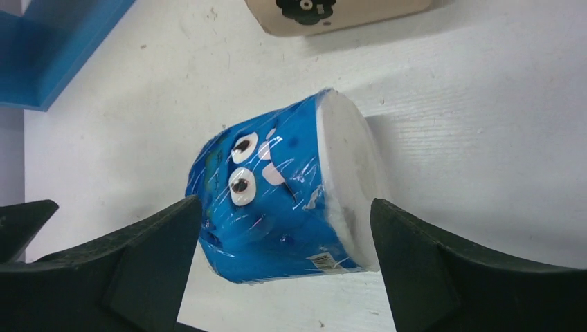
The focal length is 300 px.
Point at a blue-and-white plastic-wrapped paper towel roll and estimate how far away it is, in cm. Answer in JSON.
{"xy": [288, 181], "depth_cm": 14.7}
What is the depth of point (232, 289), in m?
0.309
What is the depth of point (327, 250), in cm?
14.7
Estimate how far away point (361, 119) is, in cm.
19.8
